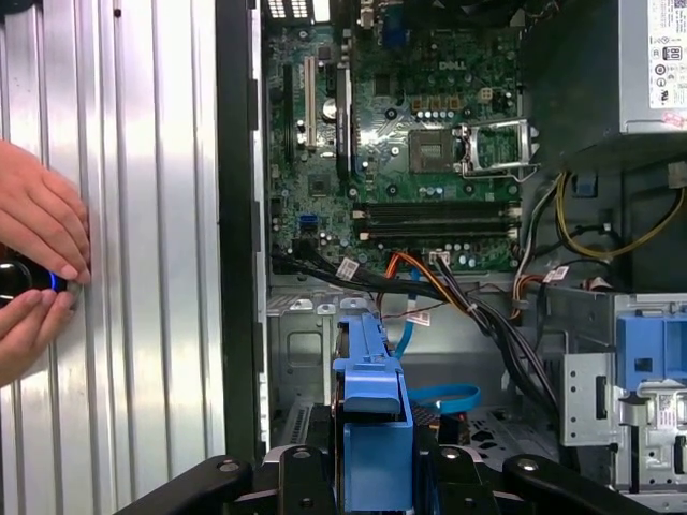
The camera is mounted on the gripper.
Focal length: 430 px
Relative to the camera, pixel x=66, y=71 sits at a depth of 436 millimetres.
From where the picture was taken, pixel x=365, y=31 is about 406 millimetres away.
The camera is separated from pixel x=157, y=238 by 439 millimetres.
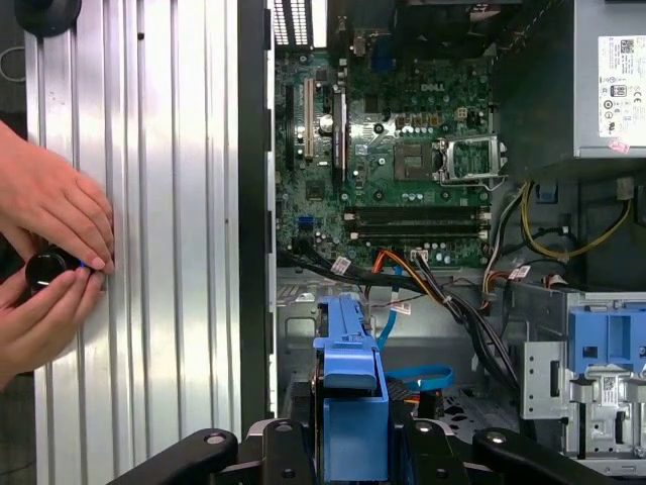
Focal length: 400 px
Relative to the camera, pixel x=358, y=177 sits at a depth of 450 millimetres.
From where the picture was taken, pixel x=305, y=452 is about 99 millimetres away.
The camera is separated from pixel x=480, y=221 by 442 millimetres.
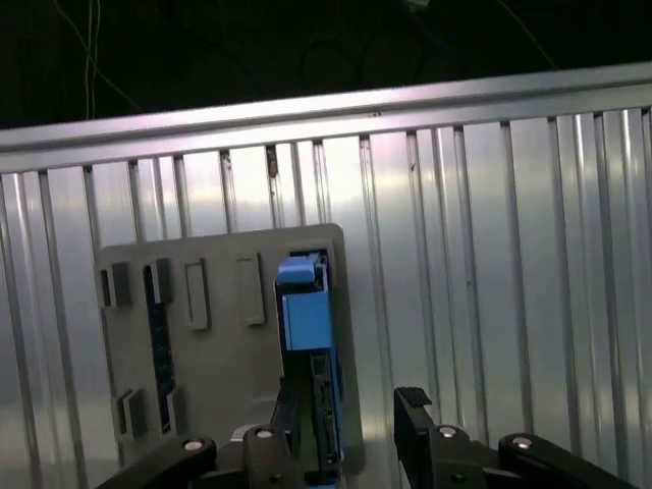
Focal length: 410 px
Relative to the camera, pixel x=243, y=228 sits at a depth of 347 millimetres.
From where the picture was taken, pixel x=399, y=63 is about 1132 millimetres away.
The camera is separated from pixel x=35, y=204 by 348 millimetres.
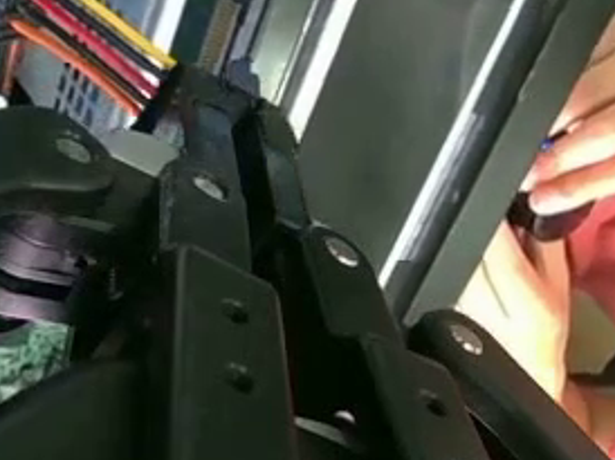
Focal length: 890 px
Relative to the camera, pixel x=1, y=322 sits at a depth of 104 millimetres.
From where the picture was taken, pixel x=548, y=54 is about 222 millimetres away.
The camera is separated from pixel x=393, y=411 by 92 millimetres.
